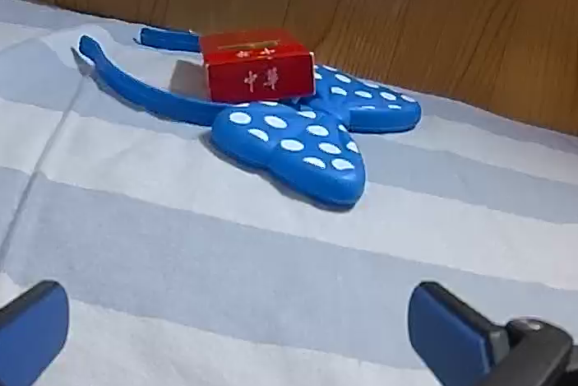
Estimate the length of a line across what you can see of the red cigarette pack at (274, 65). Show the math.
Physical span ≈ 5.5 cm
Opposite edges: (205, 69), (314, 63)
Apparent span = √((314 − 205)² + (69 − 63)²) = 109 px
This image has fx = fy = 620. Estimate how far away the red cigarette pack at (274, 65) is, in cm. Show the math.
Distance = focal length × physical span ÷ apparent span = 620 × 5.5 ÷ 109 = 31.3 cm
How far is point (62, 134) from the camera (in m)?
0.27
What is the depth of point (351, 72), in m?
0.46
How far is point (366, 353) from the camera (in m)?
0.19
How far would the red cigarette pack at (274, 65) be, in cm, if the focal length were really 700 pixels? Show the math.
Distance = focal length × physical span ÷ apparent span = 700 × 5.5 ÷ 109 = 35.3 cm
